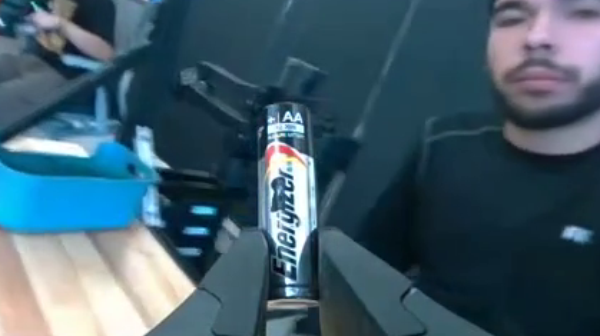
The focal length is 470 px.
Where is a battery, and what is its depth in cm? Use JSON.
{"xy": [287, 188], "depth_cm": 10.9}
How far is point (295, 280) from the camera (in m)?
0.100
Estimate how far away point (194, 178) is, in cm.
86.1
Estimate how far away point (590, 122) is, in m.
0.504
